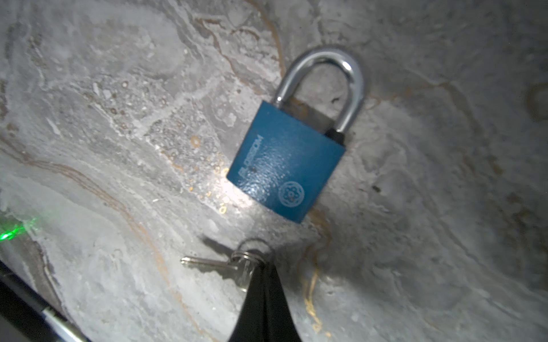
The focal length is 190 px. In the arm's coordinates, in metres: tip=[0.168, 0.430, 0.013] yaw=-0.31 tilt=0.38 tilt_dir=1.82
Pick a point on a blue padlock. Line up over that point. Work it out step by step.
Blue padlock: at (286, 165)
Going straight down, the gripper lands at: (264, 269)
Error right in the picture ≈ 0.011 m
Error up in the picture ≈ 0.054 m
Picture right, in the arm's axes = (cos(yaw), sin(yaw)) = (cos(-0.31), sin(-0.31)) = (0.952, -0.305)
Picture up, in the arm's axes = (-sin(yaw), cos(yaw)) = (0.305, 0.952)
Move = error right × picture right + error up × picture up = 0.011 × (0.952, -0.305) + 0.054 × (0.305, 0.952) = (0.027, 0.048) m
Target = tip + move = (0.168, 0.430) + (0.027, 0.048) = (0.195, 0.478) m
Distance to move = √(0.027² + 0.048²) = 0.055 m
Already lined up (within 0.02 m)? 0.055 ≥ 0.02, so no
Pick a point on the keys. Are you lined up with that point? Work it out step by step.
Keys: at (225, 266)
Going straight down, the gripper lands at: (264, 269)
Error right in the picture ≈ -0.022 m
Error up in the picture ≈ -0.002 m
Picture right, in the arm's axes = (cos(yaw), sin(yaw)) = (cos(-0.31), sin(-0.31)) = (0.952, -0.305)
Picture up, in the arm's axes = (-sin(yaw), cos(yaw)) = (0.305, 0.952)
Move = error right × picture right + error up × picture up = -0.022 × (0.952, -0.305) + (-0.002) × (0.305, 0.952) = (-0.022, 0.005) m
Target = tip + move = (0.168, 0.430) + (-0.022, 0.005) = (0.146, 0.435) m
Distance to move = √((-0.022)² + 0.005²) = 0.023 m
Lined up (within 0.02 m)? 0.023 ≥ 0.02, so no
